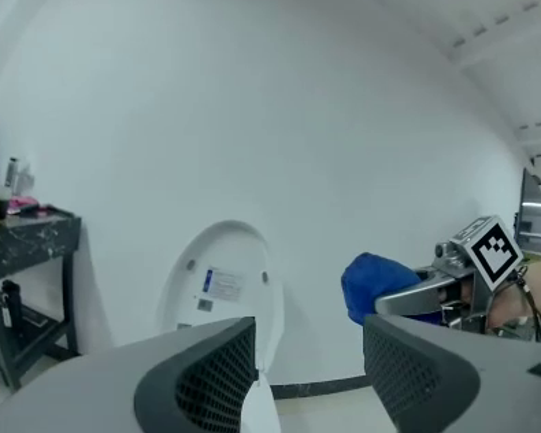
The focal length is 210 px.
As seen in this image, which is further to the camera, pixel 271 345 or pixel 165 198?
pixel 165 198

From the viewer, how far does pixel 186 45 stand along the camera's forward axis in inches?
33.06

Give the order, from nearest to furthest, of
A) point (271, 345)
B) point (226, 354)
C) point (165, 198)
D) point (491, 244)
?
point (226, 354) → point (491, 244) → point (271, 345) → point (165, 198)

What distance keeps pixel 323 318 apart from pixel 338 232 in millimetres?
466

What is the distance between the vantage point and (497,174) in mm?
1405

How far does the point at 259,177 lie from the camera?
917 millimetres

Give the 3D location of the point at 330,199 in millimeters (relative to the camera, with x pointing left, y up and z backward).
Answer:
(-297, 86, -990)

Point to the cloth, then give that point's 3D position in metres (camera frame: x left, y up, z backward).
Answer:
[380,284], at (-0.123, -0.079, -0.208)

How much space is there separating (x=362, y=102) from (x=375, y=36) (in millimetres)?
649

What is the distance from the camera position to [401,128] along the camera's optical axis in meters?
1.10

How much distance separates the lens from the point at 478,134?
4.327 feet

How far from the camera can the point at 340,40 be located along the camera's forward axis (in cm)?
100.9

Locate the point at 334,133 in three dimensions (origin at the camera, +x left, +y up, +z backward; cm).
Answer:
(-32.5, 43.8, -99.8)

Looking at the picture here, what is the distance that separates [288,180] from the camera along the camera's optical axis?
3.102 ft

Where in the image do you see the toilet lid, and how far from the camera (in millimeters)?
(221, 280), 719 millimeters

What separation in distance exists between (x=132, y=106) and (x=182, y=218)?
0.56 metres

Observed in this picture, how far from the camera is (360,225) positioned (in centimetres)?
102.5

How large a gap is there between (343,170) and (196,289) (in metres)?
0.86

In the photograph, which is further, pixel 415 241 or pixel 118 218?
pixel 415 241
